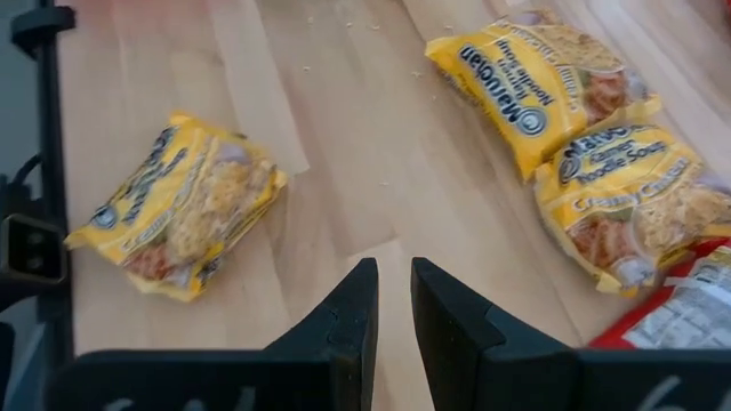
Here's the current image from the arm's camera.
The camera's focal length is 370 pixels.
> After a horizontal flip of the picture, which one should I tell a viewer is the leftmost, the red-and-white packet at (x=681, y=320) or the yellow noodle packet at (x=186, y=206)?
the red-and-white packet
> If this photo were turned upside down, which would then appear higher in it: the yellow noodle packet at (x=186, y=206) or the red-and-white packet at (x=681, y=320)?
the red-and-white packet
> Sorting the yellow noodle packet at (x=186, y=206) and the red-and-white packet at (x=681, y=320) by pixel x in descending order, which comes first, the red-and-white packet at (x=681, y=320) or the yellow noodle packet at (x=186, y=206)?
the red-and-white packet
